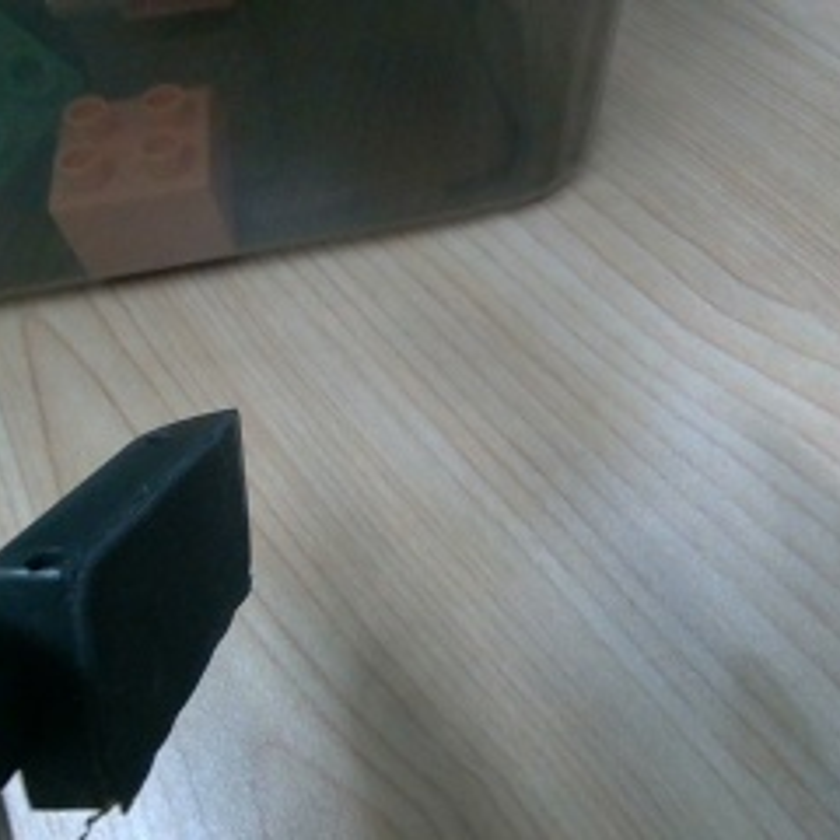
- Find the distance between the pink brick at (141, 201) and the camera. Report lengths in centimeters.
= 15.0
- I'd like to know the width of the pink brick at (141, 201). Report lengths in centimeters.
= 3.3
